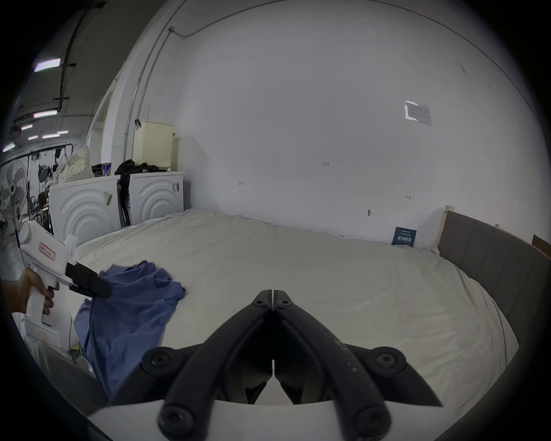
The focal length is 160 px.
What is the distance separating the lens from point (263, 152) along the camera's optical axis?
1.14 metres

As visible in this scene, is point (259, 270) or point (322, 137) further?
point (322, 137)

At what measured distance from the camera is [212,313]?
1.106 feet

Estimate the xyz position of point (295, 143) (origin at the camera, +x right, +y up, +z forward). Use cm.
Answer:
(14.0, 54.1, 104.6)

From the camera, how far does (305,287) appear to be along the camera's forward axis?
0.47 meters

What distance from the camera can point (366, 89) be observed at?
0.77 metres

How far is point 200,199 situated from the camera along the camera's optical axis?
146.1 centimetres

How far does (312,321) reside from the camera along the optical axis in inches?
2.78

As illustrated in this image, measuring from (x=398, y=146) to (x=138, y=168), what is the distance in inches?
77.16

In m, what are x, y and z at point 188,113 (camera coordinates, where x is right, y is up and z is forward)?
(-0.923, 1.144, 1.325)

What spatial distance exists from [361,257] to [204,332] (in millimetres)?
704

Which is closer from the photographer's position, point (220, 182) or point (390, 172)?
point (390, 172)

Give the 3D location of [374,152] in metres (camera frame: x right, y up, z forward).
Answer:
(0.643, 0.447, 0.872)

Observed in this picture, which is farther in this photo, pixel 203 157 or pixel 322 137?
pixel 203 157

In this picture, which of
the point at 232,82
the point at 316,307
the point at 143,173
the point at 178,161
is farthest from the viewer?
the point at 178,161

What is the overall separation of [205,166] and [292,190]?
0.85 metres

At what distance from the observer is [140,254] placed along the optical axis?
513 millimetres

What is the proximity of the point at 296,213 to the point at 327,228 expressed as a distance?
0.24m

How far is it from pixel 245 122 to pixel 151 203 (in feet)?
3.25

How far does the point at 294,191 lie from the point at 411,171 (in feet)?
2.75

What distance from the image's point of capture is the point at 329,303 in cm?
40.1

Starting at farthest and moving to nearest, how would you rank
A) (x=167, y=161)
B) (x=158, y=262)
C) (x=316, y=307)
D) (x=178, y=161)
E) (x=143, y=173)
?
(x=178, y=161), (x=167, y=161), (x=143, y=173), (x=158, y=262), (x=316, y=307)

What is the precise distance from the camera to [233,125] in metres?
1.18
